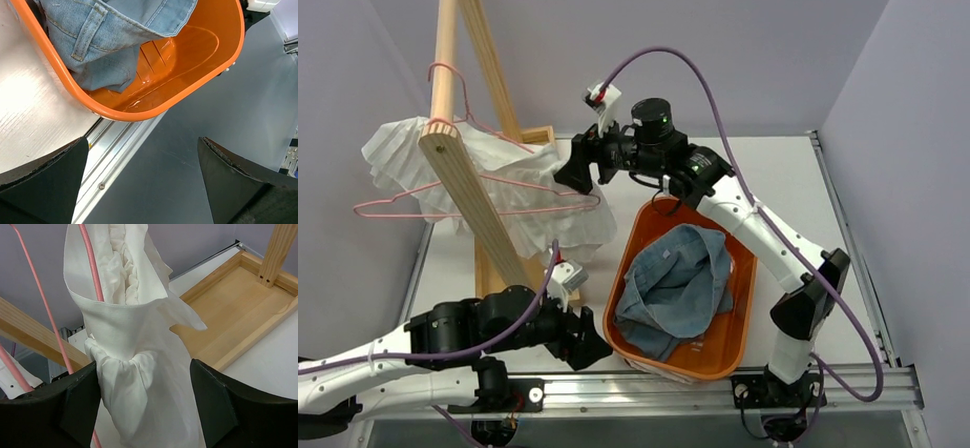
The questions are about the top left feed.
does pixel (224, 125) sit closer to the lens than the aluminium rail at pixel (119, 152) does
(yes/no) -> no
I'd like the distance from the camera to the denim at pixel (104, 27). -> approximately 192 mm
How far is pixel (255, 22) from me, looking through this camera? -> approximately 373 mm
So how far away from us is pixel (251, 164) in this picture? -> approximately 92 mm
Find the depth of pixel (17, 162). -> approximately 296 mm
Compute the depth of pixel (26, 166) in camera coordinates. -> approximately 92 mm
